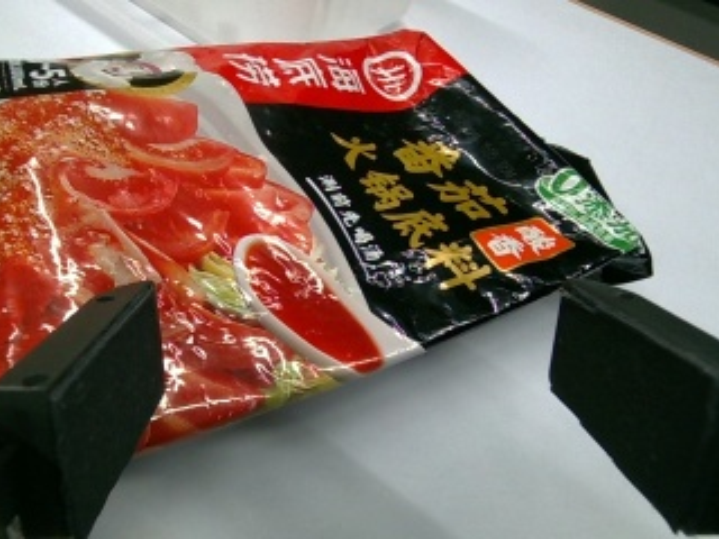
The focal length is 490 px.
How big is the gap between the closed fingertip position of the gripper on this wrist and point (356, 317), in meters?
0.02

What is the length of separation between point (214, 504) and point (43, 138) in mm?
103

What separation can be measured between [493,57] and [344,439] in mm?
254

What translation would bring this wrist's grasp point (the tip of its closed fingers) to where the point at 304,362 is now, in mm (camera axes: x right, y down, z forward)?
(-12, 16, 4)

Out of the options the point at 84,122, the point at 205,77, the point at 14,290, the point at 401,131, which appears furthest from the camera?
the point at 401,131

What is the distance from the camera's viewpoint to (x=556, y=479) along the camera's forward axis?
5.64 inches

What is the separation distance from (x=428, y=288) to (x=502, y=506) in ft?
0.20

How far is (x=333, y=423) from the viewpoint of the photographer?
0.448 ft

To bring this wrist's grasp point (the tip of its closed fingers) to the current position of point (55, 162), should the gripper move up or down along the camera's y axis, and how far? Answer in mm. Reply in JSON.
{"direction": "up", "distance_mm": 34}

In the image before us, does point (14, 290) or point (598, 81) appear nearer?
point (14, 290)

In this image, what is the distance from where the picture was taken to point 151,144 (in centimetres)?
13.6

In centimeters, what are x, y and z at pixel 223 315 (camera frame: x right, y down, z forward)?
(-3.4, 1.1, 11.9)

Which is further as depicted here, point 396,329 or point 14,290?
point 396,329

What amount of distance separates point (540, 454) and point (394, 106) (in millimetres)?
137

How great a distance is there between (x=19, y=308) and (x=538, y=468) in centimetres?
14.0

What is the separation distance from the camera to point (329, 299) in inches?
5.19

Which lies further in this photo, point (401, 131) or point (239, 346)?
point (401, 131)

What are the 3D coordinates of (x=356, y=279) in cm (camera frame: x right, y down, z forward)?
(-0.1, 0.3, 13.8)

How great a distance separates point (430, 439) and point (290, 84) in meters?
0.13

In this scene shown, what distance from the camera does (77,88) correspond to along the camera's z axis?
13.5 cm

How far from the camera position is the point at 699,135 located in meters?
0.29

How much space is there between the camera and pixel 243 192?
0.14 metres

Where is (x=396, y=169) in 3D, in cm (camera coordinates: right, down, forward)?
(1.3, -3.6, 17.6)

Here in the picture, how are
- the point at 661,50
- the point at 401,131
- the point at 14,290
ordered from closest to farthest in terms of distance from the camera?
the point at 14,290, the point at 401,131, the point at 661,50

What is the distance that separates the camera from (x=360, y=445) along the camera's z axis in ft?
0.44

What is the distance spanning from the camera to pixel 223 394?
106 millimetres

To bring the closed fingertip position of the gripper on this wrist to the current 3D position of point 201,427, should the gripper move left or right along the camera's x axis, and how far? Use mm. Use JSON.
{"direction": "left", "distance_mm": 32}
